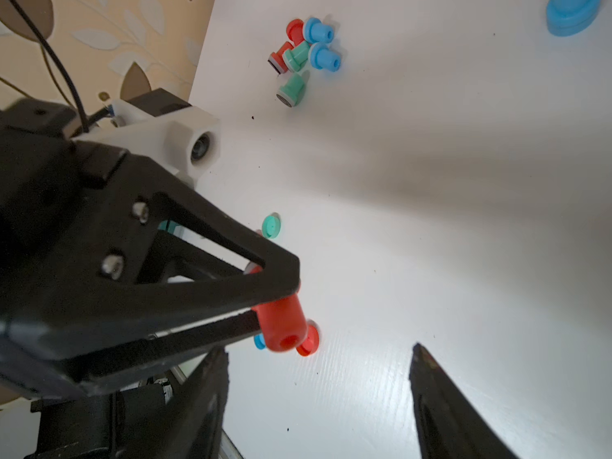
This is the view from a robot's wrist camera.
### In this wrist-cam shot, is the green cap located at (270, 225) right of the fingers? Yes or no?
No

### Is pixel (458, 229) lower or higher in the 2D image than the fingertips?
Higher

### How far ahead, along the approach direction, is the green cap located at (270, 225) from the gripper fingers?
223 mm

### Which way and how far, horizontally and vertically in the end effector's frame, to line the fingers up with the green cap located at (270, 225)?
Left: 59 mm, down: 76 mm

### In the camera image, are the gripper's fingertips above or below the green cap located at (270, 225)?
Below

